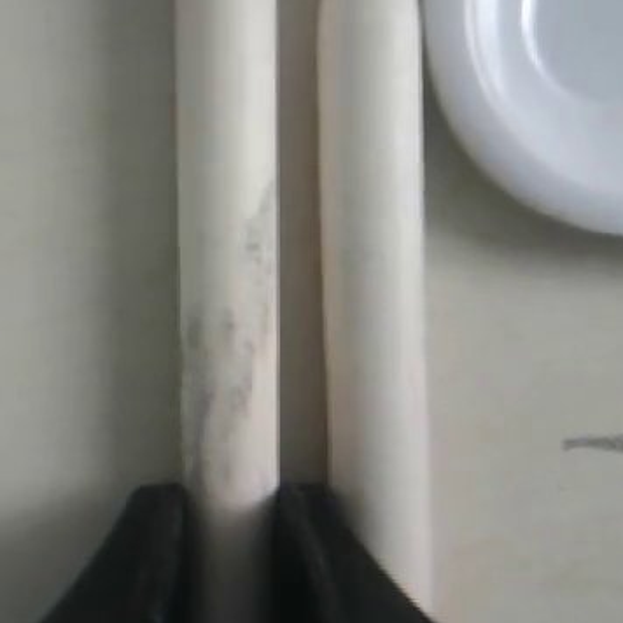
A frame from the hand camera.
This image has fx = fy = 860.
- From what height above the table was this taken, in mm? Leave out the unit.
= 123
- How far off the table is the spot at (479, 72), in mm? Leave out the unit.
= 0
